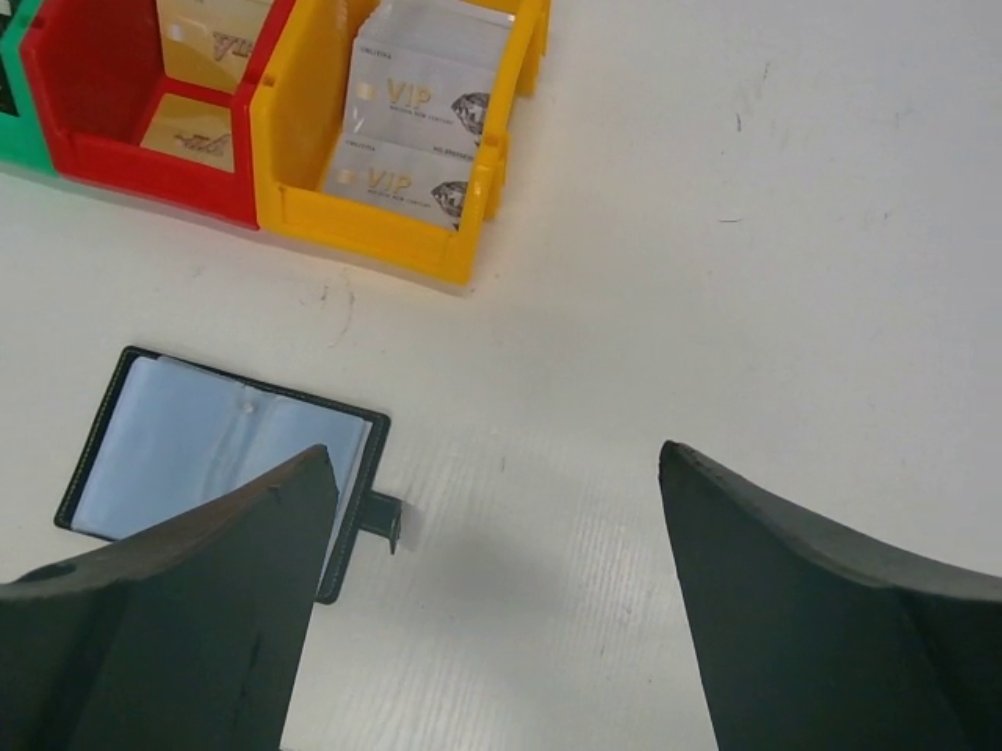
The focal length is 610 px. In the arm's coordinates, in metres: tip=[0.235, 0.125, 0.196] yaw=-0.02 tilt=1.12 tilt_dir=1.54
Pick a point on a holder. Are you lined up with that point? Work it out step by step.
Holder: pixel (204, 446)
Spot straight below the gripper: (498, 496)
Offset right in the image ≈ -0.162 m
Offset up in the image ≈ 0.027 m
Image right, in the arm's axes = (cos(yaw), sin(yaw)) = (cos(-0.02), sin(-0.02)) = (1.000, -0.020)
Image up, in the arm's axes = (-sin(yaw), cos(yaw)) = (0.020, 1.000)
Move = offset right × image right + offset up × image up = -0.162 × (1.000, -0.020) + 0.027 × (0.020, 1.000) = (-0.161, 0.030) m
Goal = tip + move = (0.235, 0.125) + (-0.161, 0.030) = (0.074, 0.155) m
Distance to move = √((-0.161)² + 0.030²) = 0.164 m
Lined up (within 0.02 m)? 0.164 ≥ 0.02, so no
